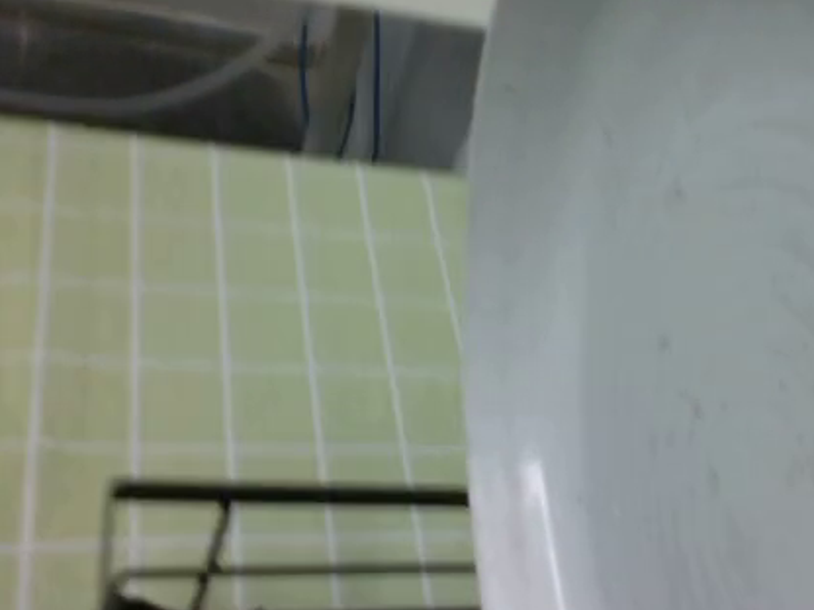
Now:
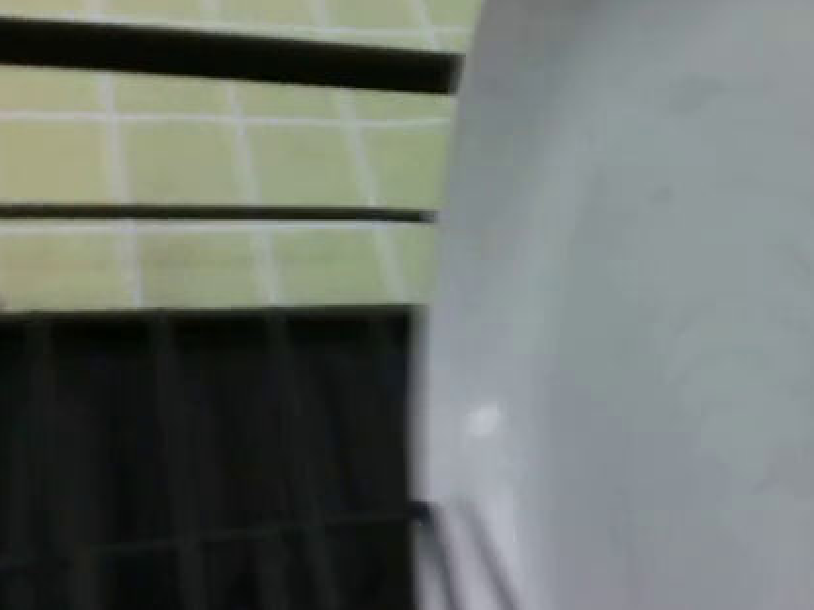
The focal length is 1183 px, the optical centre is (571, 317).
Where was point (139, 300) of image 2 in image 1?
[345, 609]
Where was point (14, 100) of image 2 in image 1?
[266, 451]
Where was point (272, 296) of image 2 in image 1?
[432, 607]
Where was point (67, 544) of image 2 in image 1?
out of view
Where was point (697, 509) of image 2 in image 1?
out of view
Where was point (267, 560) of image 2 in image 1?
out of view
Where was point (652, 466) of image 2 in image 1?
out of view
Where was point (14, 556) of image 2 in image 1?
out of view
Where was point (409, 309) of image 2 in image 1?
out of view
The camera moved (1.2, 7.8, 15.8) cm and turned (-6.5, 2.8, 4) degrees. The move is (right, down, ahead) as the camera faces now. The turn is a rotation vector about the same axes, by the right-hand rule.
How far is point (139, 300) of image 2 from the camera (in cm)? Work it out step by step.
Match in image 1: (345, 609)
Lens distortion: small
With the camera's turn undone = (345, 609) rotated by (6.5, -2.8, -4) degrees = (306, 489)
Shift in y = 489 - 300 = 189 px
Pixels from centre = 489 - 317 = 172 px
Depth = (focal length * move down - pixels from centre * move ahead) / shift = (1183 * 7.8 - 172 * 15.8) / 189 = (9227.4 - 2717.6) / 189 = 6509.8 / 189 = 34.4 cm
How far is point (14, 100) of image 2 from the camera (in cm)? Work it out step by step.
Match in image 1: (266, 451)
Lens distortion: small
With the camera's turn undone = (266, 451) rotated by (6.5, -2.8, -4) degrees = (212, 340)
Shift in y = 340 - 100 = 240 px
Pixels from centre = 340 - 317 = 23 px
Depth = (focal length * move down - pixels from centre * move ahead) / shift = (1183 * 7.8 - 23 * 15.8) / 240 = (9227.4 - 363.4) / 240 = 8864 / 240 = 36.9 cm
